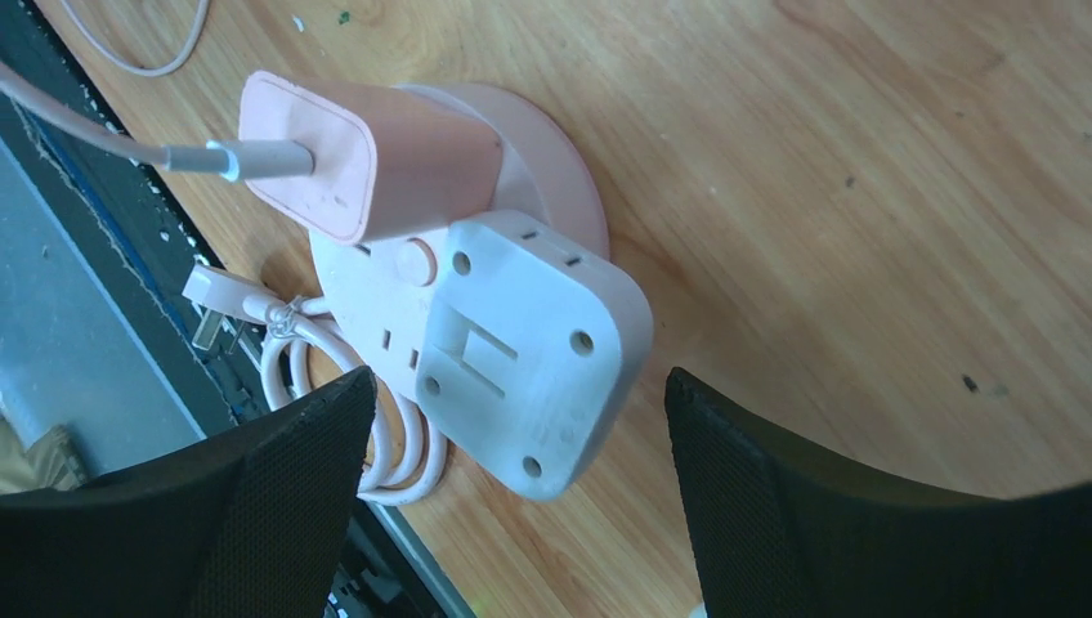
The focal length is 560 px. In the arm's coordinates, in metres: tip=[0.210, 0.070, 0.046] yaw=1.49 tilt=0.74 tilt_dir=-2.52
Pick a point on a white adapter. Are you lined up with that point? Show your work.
White adapter: at (536, 348)
Where the gripper would land if it went straight down: (519, 378)
Error right in the picture: about 0.014 m
Error up in the picture: about 0.016 m
Picture right, in the arm's axes = (cos(yaw), sin(yaw)) = (cos(1.49), sin(1.49)) = (0.081, 0.997)
Picture up, in the arm's axes = (-sin(yaw), cos(yaw)) = (-0.997, 0.081)
Move = error right * picture right + error up * picture up = 0.014 * (0.081, 0.997) + 0.016 * (-0.997, 0.081) = (-0.015, 0.015) m
Target = tip + move = (0.210, 0.070) + (-0.015, 0.015) = (0.195, 0.085) m
Length of the move = sqrt((-0.015)^2 + 0.015^2) = 0.021 m
Lined up (within 0.02 m)? 0.021 >= 0.02, so no
